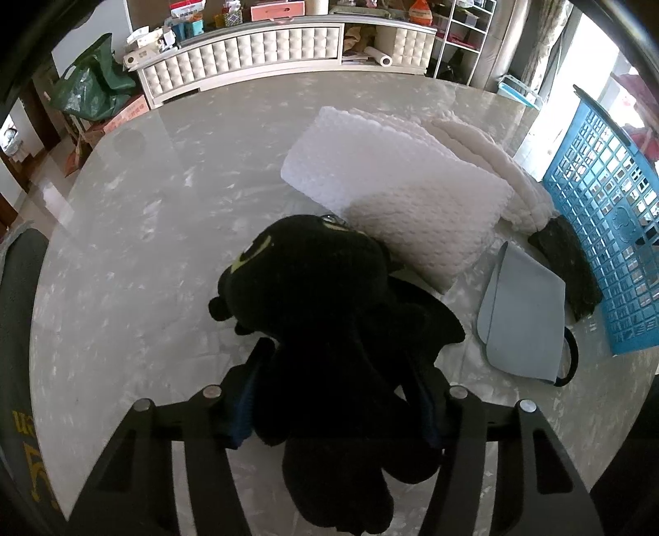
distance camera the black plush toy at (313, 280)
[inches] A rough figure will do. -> 3
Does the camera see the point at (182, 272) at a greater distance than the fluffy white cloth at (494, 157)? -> Nope.
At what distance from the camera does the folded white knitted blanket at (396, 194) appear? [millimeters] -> 123
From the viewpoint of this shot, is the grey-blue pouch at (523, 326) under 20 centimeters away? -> Yep.
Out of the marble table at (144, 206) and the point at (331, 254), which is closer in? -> point at (331, 254)
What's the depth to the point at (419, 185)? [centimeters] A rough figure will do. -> 12
